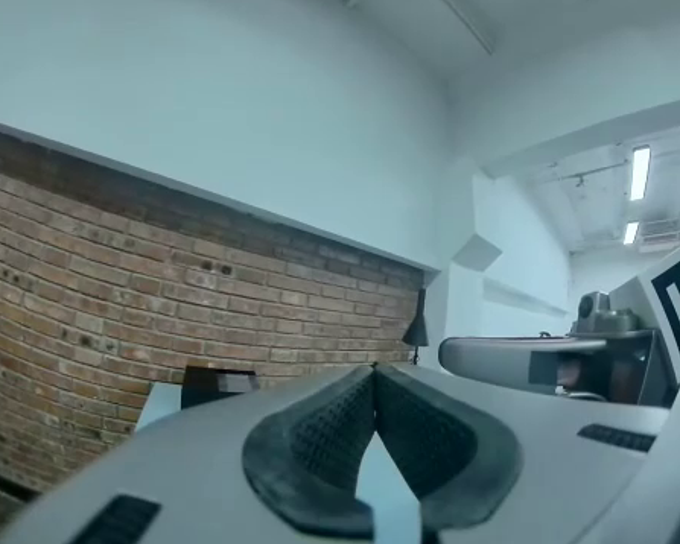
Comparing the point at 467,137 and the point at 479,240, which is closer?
the point at 479,240

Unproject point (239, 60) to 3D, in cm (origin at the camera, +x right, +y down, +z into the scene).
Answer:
(-44.7, -85.6, 70.1)

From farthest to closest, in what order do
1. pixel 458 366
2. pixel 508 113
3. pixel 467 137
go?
pixel 467 137, pixel 508 113, pixel 458 366

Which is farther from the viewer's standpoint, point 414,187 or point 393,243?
point 414,187

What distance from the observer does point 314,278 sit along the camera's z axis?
1.002 metres

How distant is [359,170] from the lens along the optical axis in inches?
38.84

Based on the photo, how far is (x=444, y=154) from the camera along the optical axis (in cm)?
136.2

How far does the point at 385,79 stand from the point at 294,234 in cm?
112.5

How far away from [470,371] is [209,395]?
27.84 inches

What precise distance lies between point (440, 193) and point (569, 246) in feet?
16.890

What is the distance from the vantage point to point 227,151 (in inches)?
27.82

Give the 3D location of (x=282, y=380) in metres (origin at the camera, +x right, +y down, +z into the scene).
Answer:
(-0.241, 0.444, 0.903)

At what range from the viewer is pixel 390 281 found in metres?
1.218

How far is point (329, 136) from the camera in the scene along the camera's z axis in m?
0.912

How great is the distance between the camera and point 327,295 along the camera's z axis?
103.3 cm

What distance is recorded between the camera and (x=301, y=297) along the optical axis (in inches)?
38.28

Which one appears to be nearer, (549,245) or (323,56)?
(323,56)

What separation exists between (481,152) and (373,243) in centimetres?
101.5

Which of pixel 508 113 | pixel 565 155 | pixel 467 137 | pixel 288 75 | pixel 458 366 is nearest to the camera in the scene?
pixel 458 366

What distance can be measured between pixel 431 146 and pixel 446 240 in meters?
0.641

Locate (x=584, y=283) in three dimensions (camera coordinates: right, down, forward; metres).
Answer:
(5.426, 0.391, 3.491)

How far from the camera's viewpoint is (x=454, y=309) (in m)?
1.200

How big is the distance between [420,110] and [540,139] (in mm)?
791
